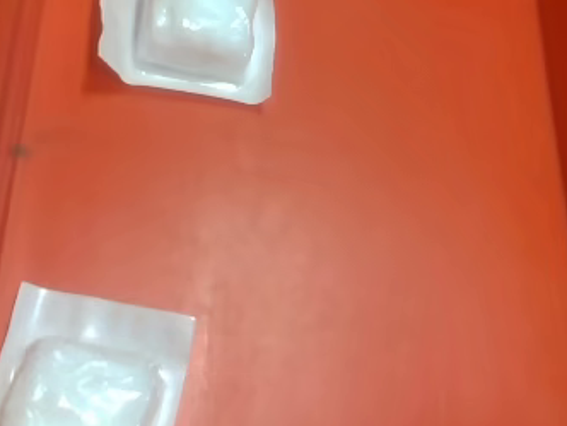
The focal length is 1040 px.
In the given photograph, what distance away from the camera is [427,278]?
46.3cm

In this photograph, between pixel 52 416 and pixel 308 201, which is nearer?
pixel 52 416

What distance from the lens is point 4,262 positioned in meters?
0.421

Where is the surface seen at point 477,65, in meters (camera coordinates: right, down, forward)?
(0.099, -0.075, 0.526)

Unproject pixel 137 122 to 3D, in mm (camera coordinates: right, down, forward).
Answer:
(-65, -40, 464)

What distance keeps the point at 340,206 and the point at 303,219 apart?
0.065 ft

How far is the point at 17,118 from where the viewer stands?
16.04 inches

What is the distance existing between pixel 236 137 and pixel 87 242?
0.084 m

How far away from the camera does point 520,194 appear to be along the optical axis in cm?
49.6

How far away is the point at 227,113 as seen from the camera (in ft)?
1.563

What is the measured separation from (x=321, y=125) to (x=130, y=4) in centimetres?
10.6

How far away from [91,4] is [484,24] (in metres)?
0.203

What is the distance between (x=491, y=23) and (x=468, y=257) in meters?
0.141

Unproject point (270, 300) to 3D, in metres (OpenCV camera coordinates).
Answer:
(-0.005, 0.036, 0.441)

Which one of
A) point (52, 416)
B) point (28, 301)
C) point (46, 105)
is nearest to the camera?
point (52, 416)

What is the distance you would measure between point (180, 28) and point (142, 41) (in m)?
0.020

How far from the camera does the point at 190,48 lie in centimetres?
46.1

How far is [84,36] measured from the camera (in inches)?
18.79

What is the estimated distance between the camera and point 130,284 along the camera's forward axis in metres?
0.429

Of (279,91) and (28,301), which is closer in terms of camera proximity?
(28,301)

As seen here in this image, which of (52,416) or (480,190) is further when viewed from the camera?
(480,190)

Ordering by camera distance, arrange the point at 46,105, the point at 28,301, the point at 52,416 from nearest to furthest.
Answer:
the point at 52,416, the point at 28,301, the point at 46,105

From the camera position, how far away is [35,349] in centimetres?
38.8
